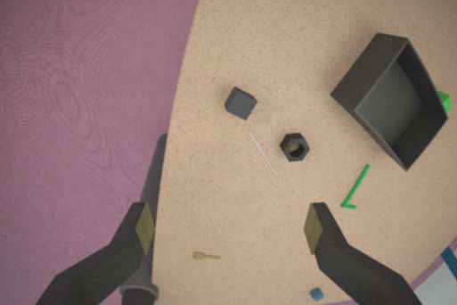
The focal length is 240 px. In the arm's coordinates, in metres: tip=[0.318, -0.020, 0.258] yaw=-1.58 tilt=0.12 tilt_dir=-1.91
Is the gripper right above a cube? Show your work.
Cube: pixel (240, 103)
Where the gripper would land: (210, 101)
Offset right in the image ≈ 0.029 m
Offset up in the image ≈ 0.004 m
Image right, in the arm's axes = (cos(yaw), sin(yaw)) = (cos(-1.58), sin(-1.58)) = (-0.009, -1.000)
Image up, in the arm's axes = (-sin(yaw), cos(yaw)) = (1.000, -0.009)
Move = offset right · image right + offset up · image up = 0.029 · (-0.009, -1.000) + 0.004 · (1.000, -0.009) = (0.004, -0.029) m
Goal = tip + move = (0.318, -0.020) + (0.004, -0.029) = (0.322, -0.049) m
Distance to move = √(0.004² + (-0.029)²) = 0.029 m
Lined up (within 0.02 m)? 0.029 ≥ 0.02, so no
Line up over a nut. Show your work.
Nut: pixel (297, 152)
Where the gripper would land: (210, 101)
Offset right in the image ≈ 0.110 m
Offset up in the image ≈ -0.066 m
Image right, in the arm's axes = (cos(yaw), sin(yaw)) = (cos(-1.58), sin(-1.58)) = (-0.009, -1.000)
Image up, in the arm's axes = (-sin(yaw), cos(yaw)) = (1.000, -0.009)
Move = offset right · image right + offset up · image up = 0.110 · (-0.009, -1.000) + (-0.066) · (1.000, -0.009) = (-0.067, -0.109) m
Goal = tip + move = (0.318, -0.020) + (-0.067, -0.109) = (0.251, -0.129) m
Distance to move = √((-0.067)² + (-0.109)²) = 0.128 m
Lined up already (within 0.02 m)? 0.128 ≥ 0.02, so no
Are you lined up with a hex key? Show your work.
Hex key: pixel (354, 188)
Where the gripper would land: (210, 101)
Offset right in the image ≈ 0.228 m
Offset up in the image ≈ -0.137 m
Image right, in the arm's axes = (cos(yaw), sin(yaw)) = (cos(-1.58), sin(-1.58)) = (-0.009, -1.000)
Image up, in the arm's axes = (-sin(yaw), cos(yaw)) = (1.000, -0.009)
Move = offset right · image right + offset up · image up = 0.228 · (-0.009, -1.000) + (-0.137) · (1.000, -0.009) = (-0.139, -0.227) m
Goal = tip + move = (0.318, -0.020) + (-0.139, -0.227) = (0.179, -0.247) m
Distance to move = √((-0.139)² + (-0.227)²) = 0.266 m
Lined up (within 0.02 m)? 0.266 ≥ 0.02, so no
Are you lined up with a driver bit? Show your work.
Driver bit: pixel (262, 152)
Where the gripper would land: (210, 101)
Offset right in the image ≈ 0.063 m
Offset up in the image ≈ -0.066 m
Image right, in the arm's axes = (cos(yaw), sin(yaw)) = (cos(-1.58), sin(-1.58)) = (-0.009, -1.000)
Image up, in the arm's axes = (-sin(yaw), cos(yaw)) = (1.000, -0.009)
Move = offset right · image right + offset up · image up = 0.063 · (-0.009, -1.000) + (-0.066) · (1.000, -0.009) = (-0.067, -0.062) m
Goal = tip + move = (0.318, -0.020) + (-0.067, -0.062) = (0.251, -0.082) m
Distance to move = √((-0.067)² + (-0.062)²) = 0.091 m
Lined up (within 0.02 m)? 0.091 ≥ 0.02, so no
